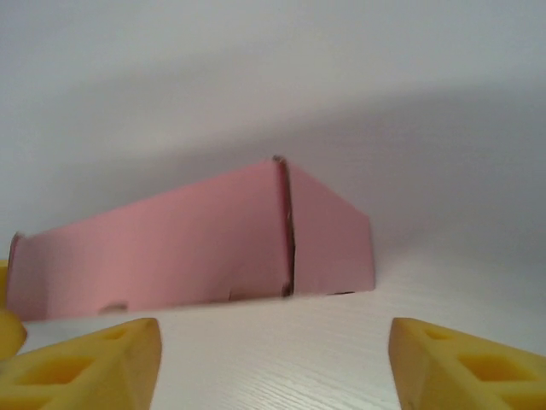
In the depth comparison of the paper box at pixel (171, 248) and pixel (165, 25), the closer one is the paper box at pixel (171, 248).
Between the paper box at pixel (171, 248) and pixel (296, 62), the distance is 166 mm.
The distance from the camera to pixel (180, 301) is 97 mm.
When pixel (388, 100) and pixel (429, 317) are compared by distance to the camera, the closer is pixel (429, 317).
In camera coordinates, pixel (294, 319) has a depth of 192 mm.
The depth of pixel (271, 178) is 88 mm.
The range from the camera to pixel (296, 62) is 221 mm.
From pixel (388, 100) to pixel (294, 319) it is 135 mm.
